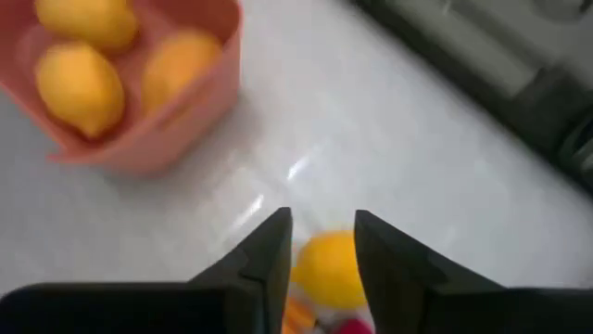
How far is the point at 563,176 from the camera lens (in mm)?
247

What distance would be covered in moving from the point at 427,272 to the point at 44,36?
343 millimetres

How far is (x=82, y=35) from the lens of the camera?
0.230 metres

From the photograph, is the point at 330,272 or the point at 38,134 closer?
the point at 330,272

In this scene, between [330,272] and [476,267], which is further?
[476,267]

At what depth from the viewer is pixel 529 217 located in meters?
0.241

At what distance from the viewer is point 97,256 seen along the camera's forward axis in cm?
21.8

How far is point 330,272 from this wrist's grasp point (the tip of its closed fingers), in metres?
0.087

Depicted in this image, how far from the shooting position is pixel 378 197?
24.1 centimetres

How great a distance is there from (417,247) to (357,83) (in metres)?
0.219

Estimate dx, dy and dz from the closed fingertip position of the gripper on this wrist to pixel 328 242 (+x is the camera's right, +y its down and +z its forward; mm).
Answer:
(9, 29, 84)

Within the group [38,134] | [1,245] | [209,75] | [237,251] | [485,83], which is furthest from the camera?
[485,83]

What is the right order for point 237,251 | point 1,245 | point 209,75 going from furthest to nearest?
point 1,245 → point 209,75 → point 237,251

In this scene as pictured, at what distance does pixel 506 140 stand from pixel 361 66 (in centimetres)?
14.2

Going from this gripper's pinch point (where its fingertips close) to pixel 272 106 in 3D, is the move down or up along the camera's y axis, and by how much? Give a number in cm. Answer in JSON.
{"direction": "up", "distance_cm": 7.1}

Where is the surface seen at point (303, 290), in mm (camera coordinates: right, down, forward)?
(4, 85, 209)

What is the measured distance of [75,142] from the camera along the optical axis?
206 mm

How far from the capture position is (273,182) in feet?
0.788

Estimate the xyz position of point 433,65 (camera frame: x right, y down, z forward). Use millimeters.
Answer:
(124, -94, 275)

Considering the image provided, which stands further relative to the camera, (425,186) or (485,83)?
(485,83)

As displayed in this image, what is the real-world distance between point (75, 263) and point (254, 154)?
15.2 cm

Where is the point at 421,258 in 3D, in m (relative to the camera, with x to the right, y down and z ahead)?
(0.029, 0.021, 0.070)

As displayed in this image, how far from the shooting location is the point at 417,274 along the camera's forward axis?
0.063m

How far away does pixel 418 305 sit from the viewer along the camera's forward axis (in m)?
0.062

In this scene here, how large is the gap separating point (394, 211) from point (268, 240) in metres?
0.182

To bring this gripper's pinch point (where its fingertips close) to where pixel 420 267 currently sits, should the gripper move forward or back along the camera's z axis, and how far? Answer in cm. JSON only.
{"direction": "back", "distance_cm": 4.4}

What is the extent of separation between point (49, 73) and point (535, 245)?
379 millimetres
